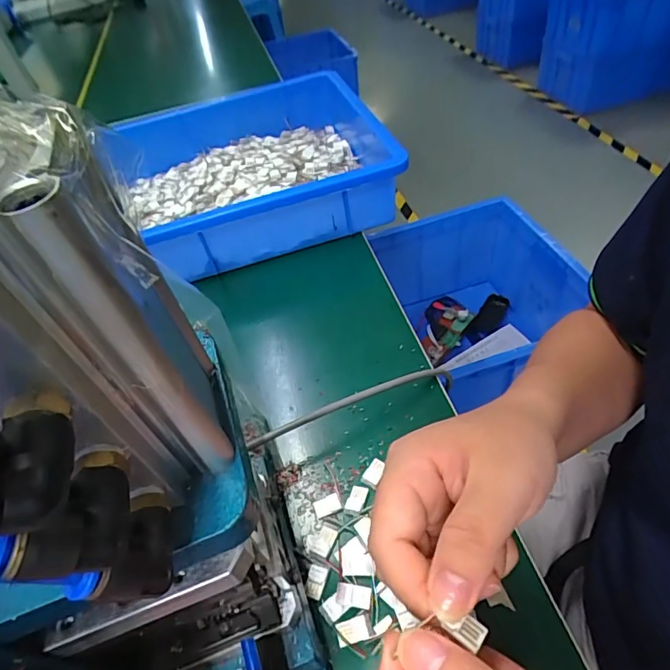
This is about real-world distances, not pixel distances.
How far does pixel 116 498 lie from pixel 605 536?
401mm

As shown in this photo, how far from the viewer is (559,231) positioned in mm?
1863

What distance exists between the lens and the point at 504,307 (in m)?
1.030

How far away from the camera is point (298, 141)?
0.601m

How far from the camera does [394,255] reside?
98.8 cm

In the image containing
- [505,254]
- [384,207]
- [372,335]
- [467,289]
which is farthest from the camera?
[467,289]

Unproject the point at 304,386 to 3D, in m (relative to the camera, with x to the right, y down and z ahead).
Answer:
(-0.025, 0.043, 0.388)

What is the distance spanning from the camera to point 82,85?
1373 mm

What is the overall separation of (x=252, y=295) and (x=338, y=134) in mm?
288

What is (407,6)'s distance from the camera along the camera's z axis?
2.223 m

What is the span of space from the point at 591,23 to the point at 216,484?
196.1 cm

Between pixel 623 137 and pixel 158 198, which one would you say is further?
pixel 623 137

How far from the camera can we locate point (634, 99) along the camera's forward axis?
152.6 centimetres

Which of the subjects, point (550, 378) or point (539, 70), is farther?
point (539, 70)

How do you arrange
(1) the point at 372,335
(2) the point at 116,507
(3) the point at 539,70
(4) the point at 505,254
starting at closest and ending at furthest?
1. (2) the point at 116,507
2. (1) the point at 372,335
3. (4) the point at 505,254
4. (3) the point at 539,70

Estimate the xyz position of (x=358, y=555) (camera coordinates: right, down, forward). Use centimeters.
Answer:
(1.5, 13.8, 29.1)

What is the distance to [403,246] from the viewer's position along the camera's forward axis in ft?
3.203

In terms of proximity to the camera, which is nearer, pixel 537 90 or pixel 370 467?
pixel 370 467

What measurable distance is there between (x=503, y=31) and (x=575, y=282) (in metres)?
1.453

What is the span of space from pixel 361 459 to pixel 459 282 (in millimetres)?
840

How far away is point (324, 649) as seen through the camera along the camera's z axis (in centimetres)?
26.3

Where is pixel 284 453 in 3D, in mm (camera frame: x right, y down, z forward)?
(-38, 90, 350)
